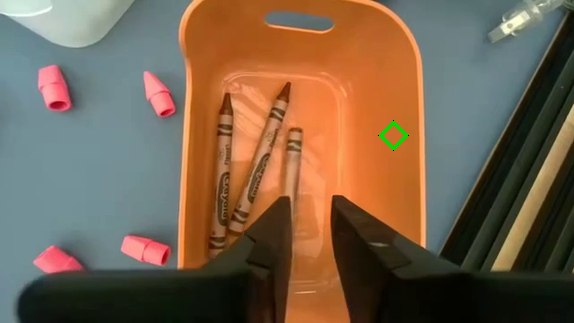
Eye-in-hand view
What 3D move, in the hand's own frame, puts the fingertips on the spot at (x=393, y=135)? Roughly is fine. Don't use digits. Right by forty-one millimetres, then up by seventeen millimetres, then forward by forty-one millimetres
